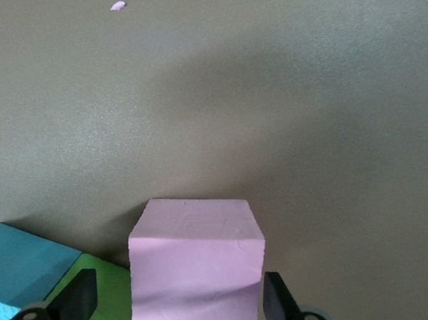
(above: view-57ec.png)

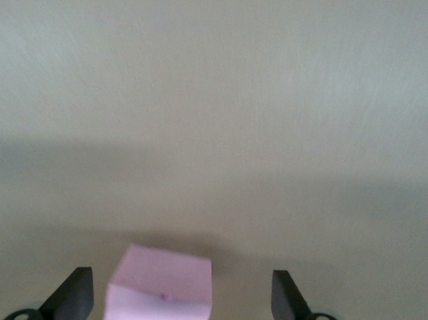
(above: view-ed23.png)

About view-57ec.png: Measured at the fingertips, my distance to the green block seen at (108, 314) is 0.042 meters.
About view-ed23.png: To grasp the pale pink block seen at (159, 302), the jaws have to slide left.
